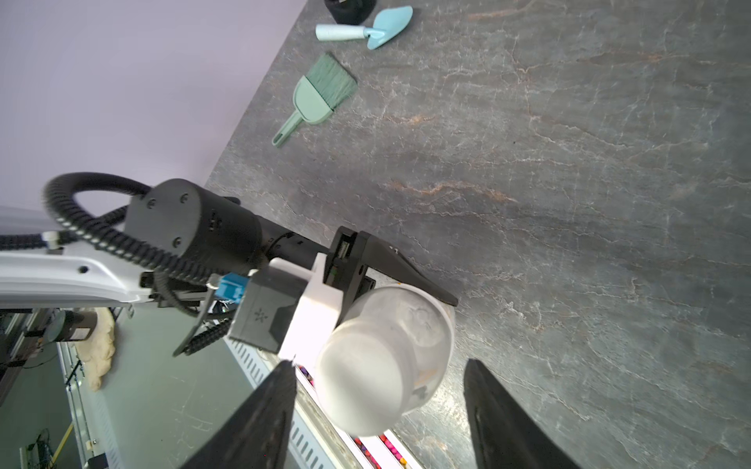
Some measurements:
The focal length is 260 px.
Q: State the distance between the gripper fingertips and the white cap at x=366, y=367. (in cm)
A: About 1.1 centimetres straight-line.
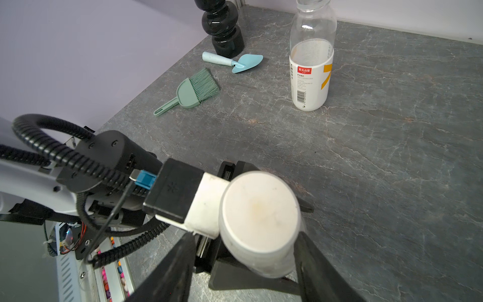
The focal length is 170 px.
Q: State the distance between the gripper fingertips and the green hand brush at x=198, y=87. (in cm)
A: About 44.8 centimetres straight-line.
